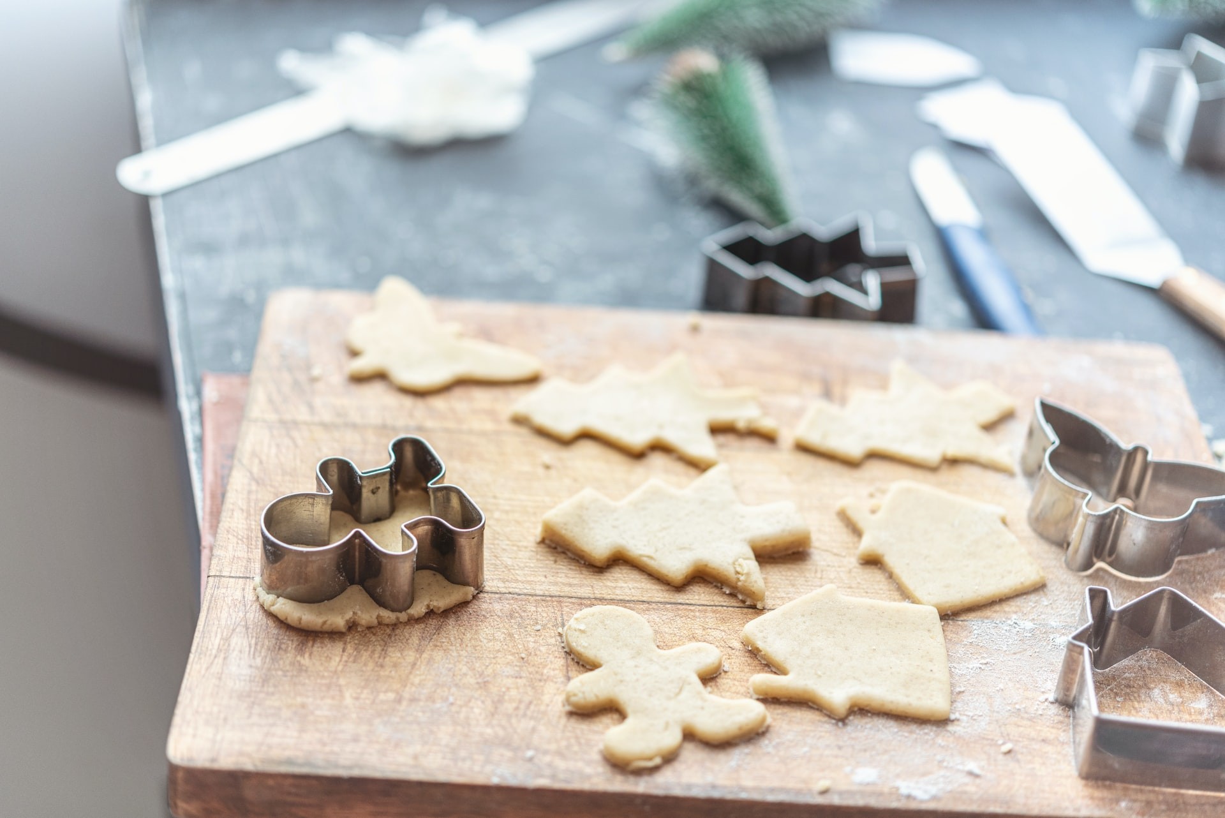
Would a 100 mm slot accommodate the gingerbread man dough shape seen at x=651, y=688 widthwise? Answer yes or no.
yes
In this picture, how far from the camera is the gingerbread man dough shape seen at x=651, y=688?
522 mm
